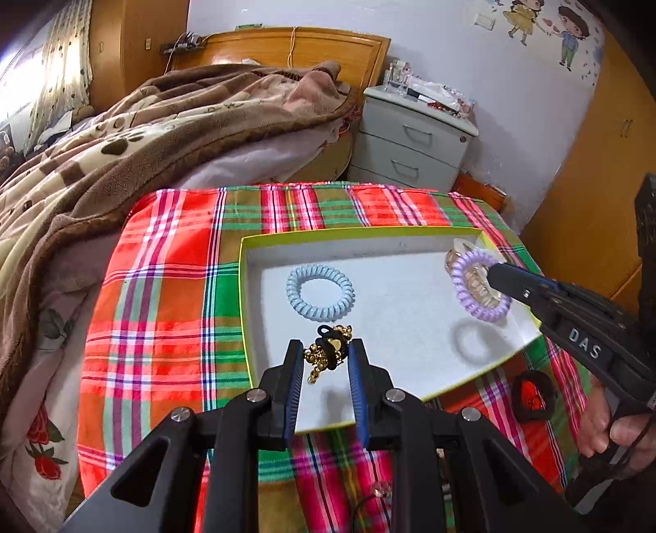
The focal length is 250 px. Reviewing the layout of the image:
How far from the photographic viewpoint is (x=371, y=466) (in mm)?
132

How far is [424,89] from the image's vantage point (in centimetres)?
71.3

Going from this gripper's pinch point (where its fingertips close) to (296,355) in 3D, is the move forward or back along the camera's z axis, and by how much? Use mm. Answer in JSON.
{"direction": "back", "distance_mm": 28}

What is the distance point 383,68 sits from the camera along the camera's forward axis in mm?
813

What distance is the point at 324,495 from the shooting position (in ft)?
0.381

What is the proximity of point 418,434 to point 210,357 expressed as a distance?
15.2cm

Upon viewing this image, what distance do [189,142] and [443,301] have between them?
1.562 feet

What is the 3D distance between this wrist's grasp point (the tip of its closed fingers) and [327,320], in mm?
64

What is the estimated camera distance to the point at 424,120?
65.7 centimetres

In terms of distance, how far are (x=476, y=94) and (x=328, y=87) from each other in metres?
0.786

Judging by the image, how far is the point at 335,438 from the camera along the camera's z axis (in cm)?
14.3

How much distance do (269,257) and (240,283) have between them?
5.5cm

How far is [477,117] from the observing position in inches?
34.24

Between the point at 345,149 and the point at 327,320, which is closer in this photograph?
the point at 327,320

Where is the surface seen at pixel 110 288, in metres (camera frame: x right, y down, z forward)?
(-0.202, 0.006, 0.175)

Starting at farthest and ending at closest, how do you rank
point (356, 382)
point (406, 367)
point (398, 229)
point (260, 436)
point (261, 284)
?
point (398, 229) > point (261, 284) > point (406, 367) > point (356, 382) > point (260, 436)

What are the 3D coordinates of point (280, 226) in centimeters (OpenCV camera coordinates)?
(-4.6, -5.7, 25.7)

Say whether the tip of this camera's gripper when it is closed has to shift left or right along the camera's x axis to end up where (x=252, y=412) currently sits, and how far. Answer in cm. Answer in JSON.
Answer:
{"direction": "left", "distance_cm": 2.1}

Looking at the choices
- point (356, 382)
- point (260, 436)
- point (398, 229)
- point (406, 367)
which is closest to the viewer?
point (260, 436)

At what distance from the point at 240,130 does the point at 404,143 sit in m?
0.575

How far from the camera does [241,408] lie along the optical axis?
0.068 meters

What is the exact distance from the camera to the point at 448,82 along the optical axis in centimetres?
81.4

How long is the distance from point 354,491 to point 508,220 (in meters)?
1.523

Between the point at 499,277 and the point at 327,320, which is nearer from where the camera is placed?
the point at 499,277

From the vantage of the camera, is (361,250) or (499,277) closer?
(499,277)

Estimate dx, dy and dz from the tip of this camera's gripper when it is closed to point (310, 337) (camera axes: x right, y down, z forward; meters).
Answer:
(-0.010, 0.007, 0.055)

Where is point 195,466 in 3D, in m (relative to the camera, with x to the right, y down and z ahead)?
(-0.037, 0.054, 0.051)
